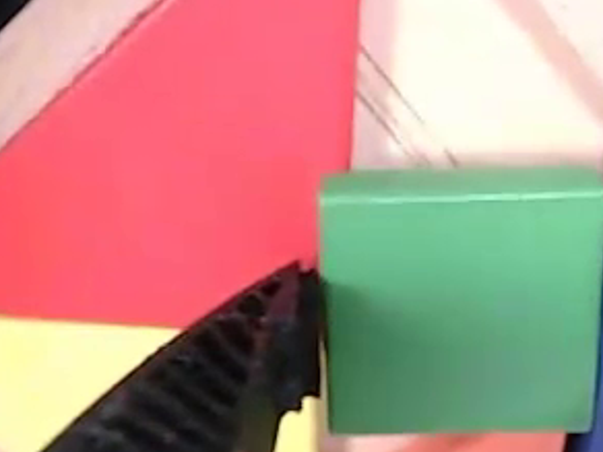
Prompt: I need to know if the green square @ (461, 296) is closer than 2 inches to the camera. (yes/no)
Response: no

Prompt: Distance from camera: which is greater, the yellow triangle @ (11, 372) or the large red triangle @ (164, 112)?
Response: the yellow triangle

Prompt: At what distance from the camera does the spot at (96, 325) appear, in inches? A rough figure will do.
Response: 5 inches

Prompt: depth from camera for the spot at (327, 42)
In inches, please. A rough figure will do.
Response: 5 inches

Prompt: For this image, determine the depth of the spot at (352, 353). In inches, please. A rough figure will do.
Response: 5 inches

